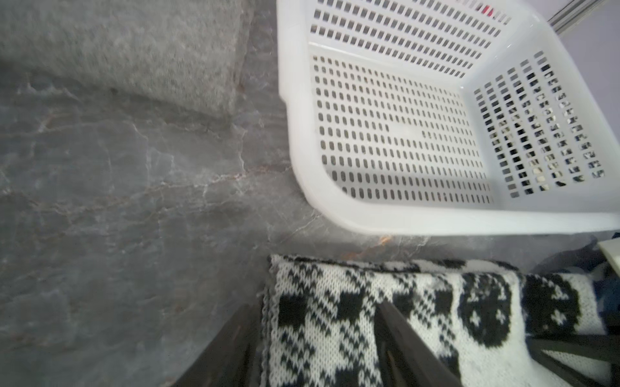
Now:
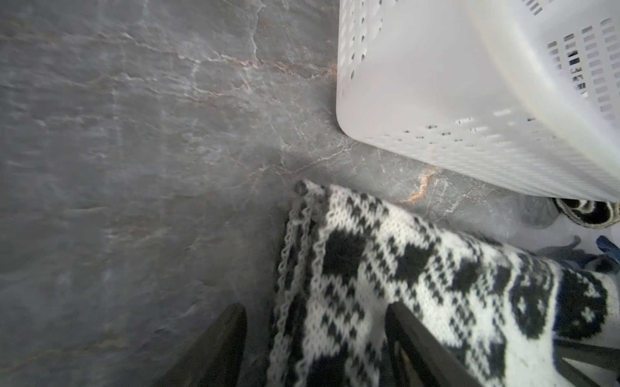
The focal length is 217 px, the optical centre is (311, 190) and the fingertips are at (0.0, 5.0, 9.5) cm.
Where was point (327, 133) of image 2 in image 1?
[302, 208]
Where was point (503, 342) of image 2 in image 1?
[454, 355]
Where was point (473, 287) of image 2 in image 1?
[413, 313]
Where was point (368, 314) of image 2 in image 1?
[319, 350]
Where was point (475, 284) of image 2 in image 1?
[414, 311]
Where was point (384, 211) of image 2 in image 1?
[318, 273]
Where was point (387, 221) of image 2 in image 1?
[321, 280]
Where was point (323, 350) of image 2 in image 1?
[284, 380]
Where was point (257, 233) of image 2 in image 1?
[256, 295]
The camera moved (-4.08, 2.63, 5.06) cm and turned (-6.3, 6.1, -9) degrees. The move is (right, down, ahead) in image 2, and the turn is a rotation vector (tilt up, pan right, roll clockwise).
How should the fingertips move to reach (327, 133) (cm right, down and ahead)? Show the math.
Same point in image 1: (302, 208)
Lens distortion: small
Corrected for the turn = (302, 208) rotated by (6.3, -6.1, 9) degrees = (278, 181)
Shift in x = 278 - 327 = -49 px
Pixels from centre = 278 - 311 = -33 px
Depth = (focal length * move right - pixels from centre * move ahead) / shift = (217 * (-4.08) - (-33) * 5.06) / (-49) = (-885.36 - (-166.98)) / (-49) = -718.38 / (-49) = 14.7 cm
Right of the camera ≈ 1.1 cm
Down from the camera ≈ -3.6 cm
Offset = (right, down, depth) - fingertips = (1.1, -3.6, 14.7) - (0.0, 5.0, 9.5) = (1.1, -8.6, 5.2) cm
Between the fingers? no
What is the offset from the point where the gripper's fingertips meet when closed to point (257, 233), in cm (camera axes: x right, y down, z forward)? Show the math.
Same point in image 1: (256, 295)
Lens distortion: small
Corrected for the turn = (256, 295) rotated by (6.3, -6.1, 9) degrees = (220, 259)
Shift in x = 220 - 257 = -37 px
Pixels from centre = 220 - 311 = -91 px
Depth = (focal length * move right - pixels from centre * move ahead) / shift = (217 * (-4.08) - (-91) * 5.06) / (-37) = (-885.36 - (-460.46)) / (-37) = -424.9 / (-37) = 11.5 cm
Right of the camera ≈ -2.8 cm
Down from the camera ≈ 2.1 cm
Offset = (right, down, depth) - fingertips = (-2.8, 2.1, 11.5) - (0.0, 5.0, 9.5) = (-2.8, -2.9, 2.0) cm
Between the fingers? no
